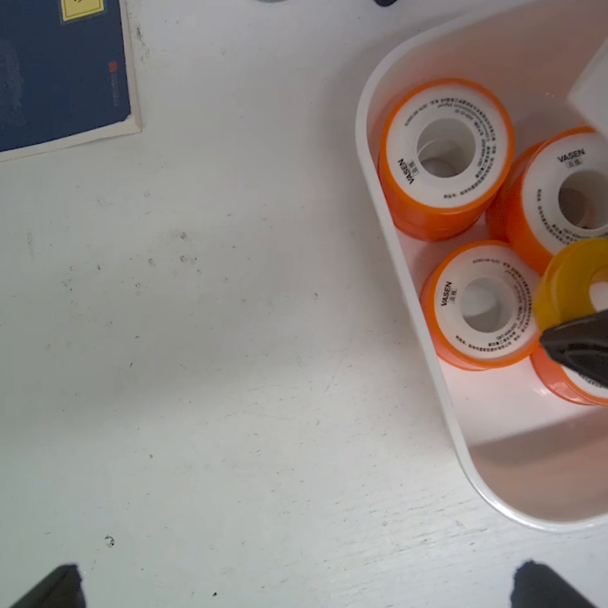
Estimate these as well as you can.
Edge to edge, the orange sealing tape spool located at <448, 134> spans 67 millimetres.
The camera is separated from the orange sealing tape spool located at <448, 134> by 241 millimetres.
